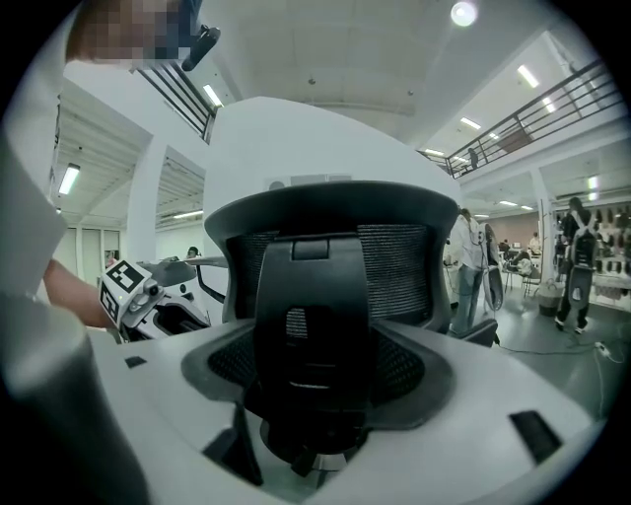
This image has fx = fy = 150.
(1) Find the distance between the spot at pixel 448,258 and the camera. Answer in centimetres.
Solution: 154.6 cm, roughly.
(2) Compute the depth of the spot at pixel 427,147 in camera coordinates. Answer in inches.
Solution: Roughly 197.2 in from the viewpoint.
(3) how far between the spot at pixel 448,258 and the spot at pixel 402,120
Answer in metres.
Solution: I get 6.212 m.
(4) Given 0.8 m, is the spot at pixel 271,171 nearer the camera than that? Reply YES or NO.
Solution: NO
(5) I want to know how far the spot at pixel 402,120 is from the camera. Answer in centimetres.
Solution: Around 435.6 cm.
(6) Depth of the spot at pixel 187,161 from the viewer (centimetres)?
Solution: Maybe 146.8 cm.
